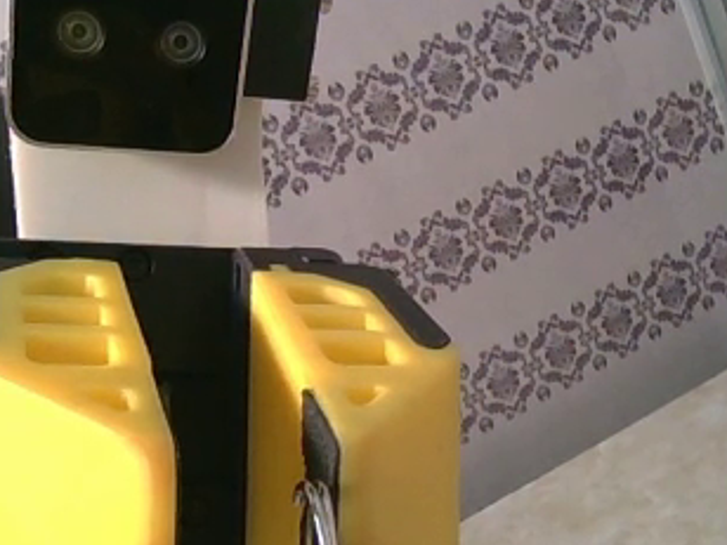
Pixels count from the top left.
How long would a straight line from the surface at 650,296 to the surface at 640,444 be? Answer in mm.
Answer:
147
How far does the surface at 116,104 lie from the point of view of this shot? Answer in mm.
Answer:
175
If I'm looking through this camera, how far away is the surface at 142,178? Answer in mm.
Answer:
181
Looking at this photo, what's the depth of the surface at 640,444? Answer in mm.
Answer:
783
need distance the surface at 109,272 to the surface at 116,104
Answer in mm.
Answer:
44
